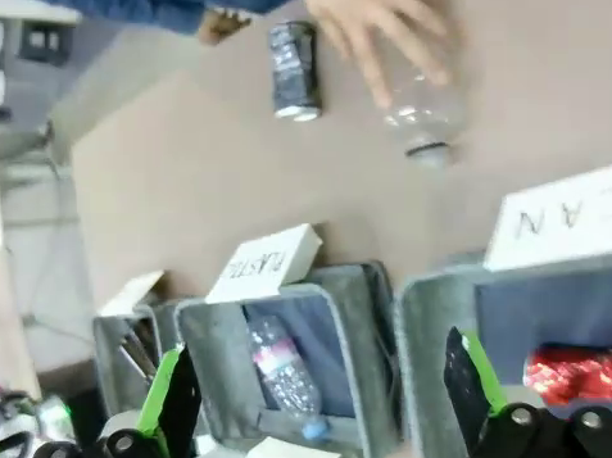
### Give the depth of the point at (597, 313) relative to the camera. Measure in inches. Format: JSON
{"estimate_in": 14.3}

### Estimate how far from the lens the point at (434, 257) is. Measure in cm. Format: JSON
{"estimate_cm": 47.3}

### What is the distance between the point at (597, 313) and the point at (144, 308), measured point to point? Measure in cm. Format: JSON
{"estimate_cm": 60.9}

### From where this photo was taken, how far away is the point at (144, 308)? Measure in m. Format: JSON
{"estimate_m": 0.688}

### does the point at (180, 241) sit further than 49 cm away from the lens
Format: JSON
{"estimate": true}

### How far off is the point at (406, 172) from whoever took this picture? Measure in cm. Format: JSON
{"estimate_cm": 48.4}

